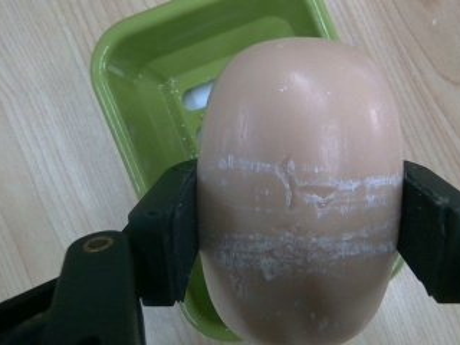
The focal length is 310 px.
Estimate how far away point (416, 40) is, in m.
0.150
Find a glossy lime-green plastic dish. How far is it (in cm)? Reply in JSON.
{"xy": [166, 51], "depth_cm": 13.0}
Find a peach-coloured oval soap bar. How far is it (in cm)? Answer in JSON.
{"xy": [299, 168], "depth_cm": 7.4}
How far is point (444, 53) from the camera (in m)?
0.150
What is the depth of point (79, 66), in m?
0.150
